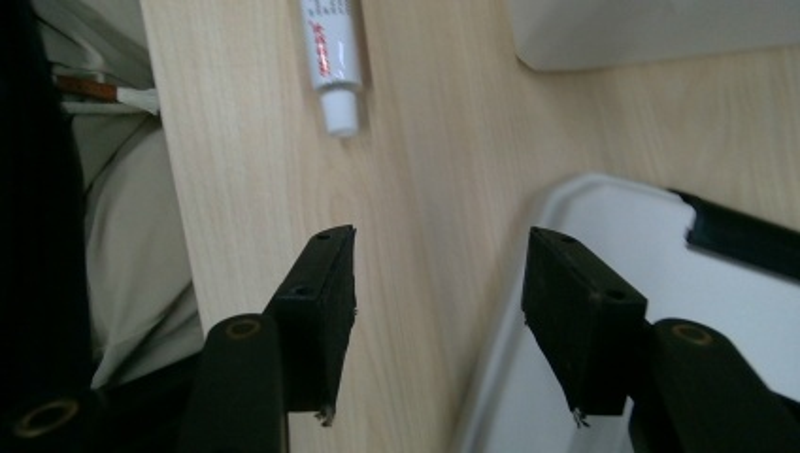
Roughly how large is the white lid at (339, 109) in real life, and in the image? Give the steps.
True size: about 1.9 cm
Opposite edges: (337, 89), (342, 136)
Apparent size = sqrt((342 - 337)^2 + (136 - 89)^2) = 47 px
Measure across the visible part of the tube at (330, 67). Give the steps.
True size: about 2.0 cm
Opposite edges: (311, 70), (359, 63)
Apparent size = sqrt((359 - 311)^2 + (70 - 63)^2) = 49 px
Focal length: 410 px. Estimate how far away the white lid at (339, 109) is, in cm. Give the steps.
Depth = focal length * true size / apparent size = 410 * 1.9 / 47 = 16.6 cm
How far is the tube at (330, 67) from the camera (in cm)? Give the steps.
Depth = focal length * true size / apparent size = 410 * 2.0 / 49 = 16.7 cm
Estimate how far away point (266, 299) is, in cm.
18.6
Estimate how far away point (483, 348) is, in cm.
19.0
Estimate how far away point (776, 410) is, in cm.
5.2
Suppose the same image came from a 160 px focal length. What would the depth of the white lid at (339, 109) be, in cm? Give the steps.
Depth = focal length * true size / apparent size = 160 * 1.9 / 47 = 6.5 cm
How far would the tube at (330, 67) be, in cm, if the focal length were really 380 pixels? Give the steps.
Depth = focal length * true size / apparent size = 380 * 2.0 / 49 = 15.5 cm
